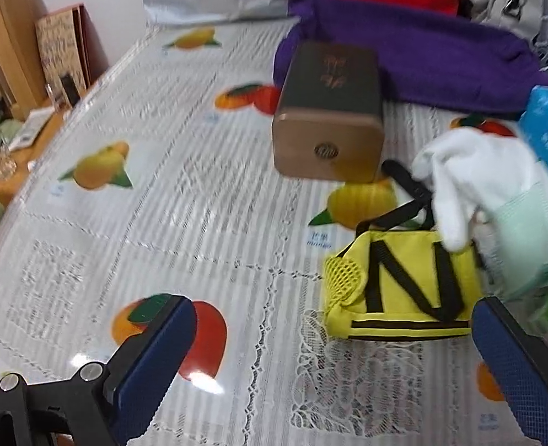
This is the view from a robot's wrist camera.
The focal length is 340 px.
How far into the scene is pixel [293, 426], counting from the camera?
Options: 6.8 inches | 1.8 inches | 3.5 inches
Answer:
6.8 inches
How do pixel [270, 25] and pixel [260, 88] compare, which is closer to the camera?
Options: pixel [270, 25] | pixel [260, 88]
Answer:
pixel [260, 88]
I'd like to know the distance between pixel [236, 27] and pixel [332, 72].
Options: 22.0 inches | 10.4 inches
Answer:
10.4 inches
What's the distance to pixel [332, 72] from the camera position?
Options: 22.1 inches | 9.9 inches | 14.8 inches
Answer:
9.9 inches
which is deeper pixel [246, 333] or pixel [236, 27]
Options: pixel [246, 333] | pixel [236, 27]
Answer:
pixel [236, 27]
